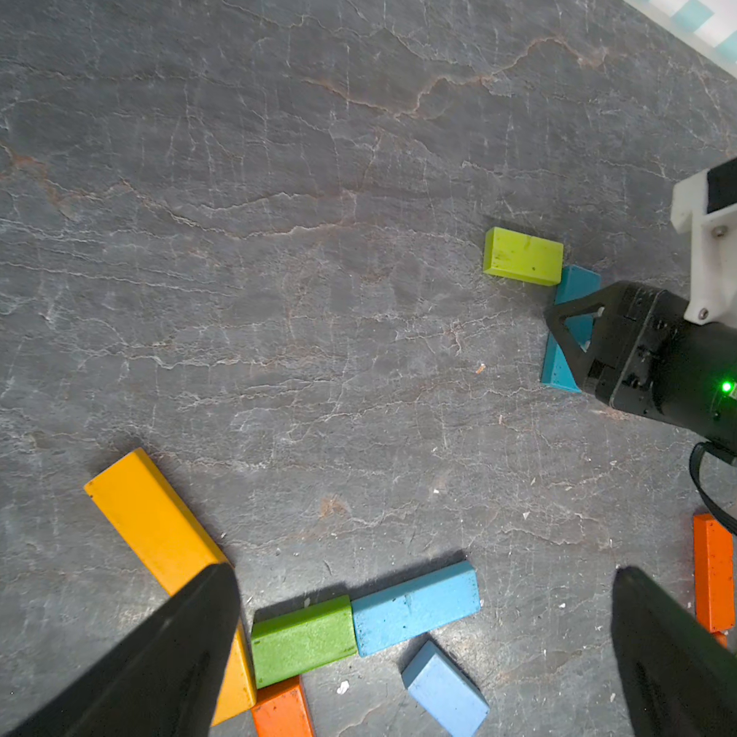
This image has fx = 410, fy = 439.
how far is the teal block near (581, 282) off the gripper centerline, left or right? right: 12.4 cm
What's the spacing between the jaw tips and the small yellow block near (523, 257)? approx. 25.5 cm
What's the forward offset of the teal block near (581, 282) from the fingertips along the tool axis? approx. 24.6 cm
